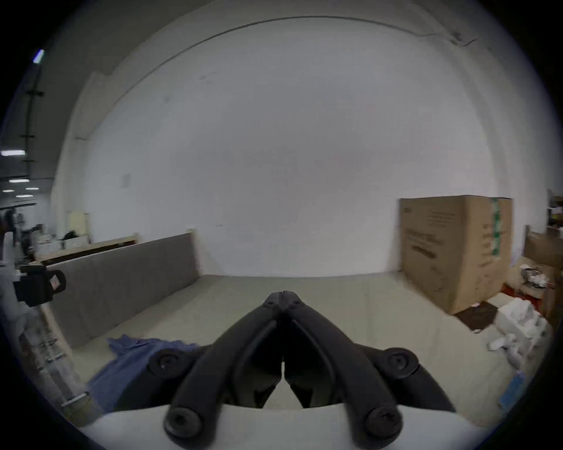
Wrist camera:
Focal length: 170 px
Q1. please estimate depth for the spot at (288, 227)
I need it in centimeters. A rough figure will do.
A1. 110

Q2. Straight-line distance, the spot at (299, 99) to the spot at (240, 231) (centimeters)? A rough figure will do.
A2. 107

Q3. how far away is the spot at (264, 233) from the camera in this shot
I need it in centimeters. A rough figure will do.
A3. 114

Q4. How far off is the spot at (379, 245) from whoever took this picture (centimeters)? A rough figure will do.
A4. 99

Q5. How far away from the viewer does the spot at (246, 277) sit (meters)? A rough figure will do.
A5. 1.14

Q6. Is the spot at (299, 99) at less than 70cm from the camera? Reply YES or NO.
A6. NO.

